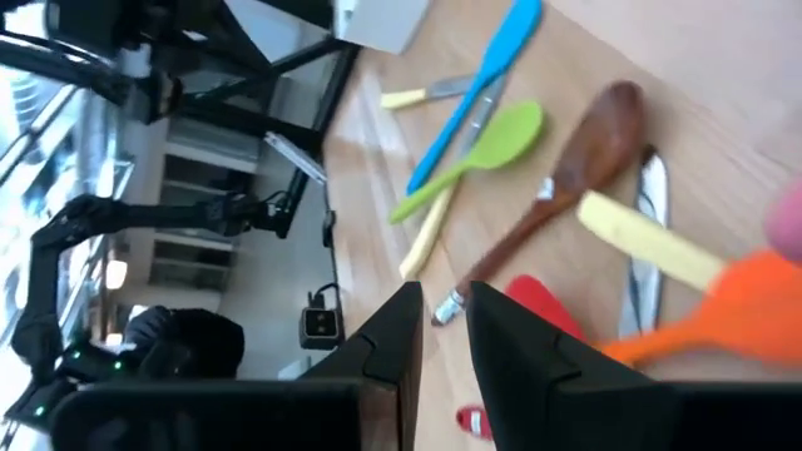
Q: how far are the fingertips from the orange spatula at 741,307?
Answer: Around 112 mm to the orange spatula at 741,307.
